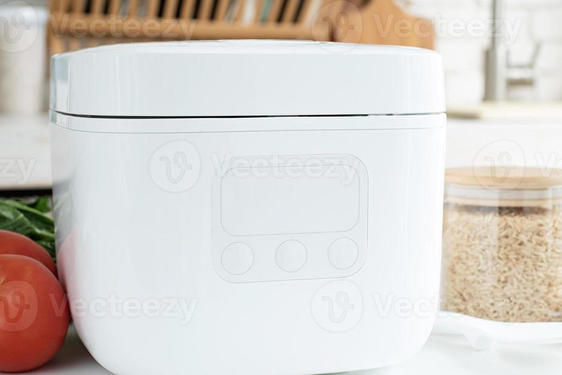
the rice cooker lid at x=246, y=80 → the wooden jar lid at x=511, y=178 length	253 millimeters.
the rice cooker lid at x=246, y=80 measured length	236 millimeters.
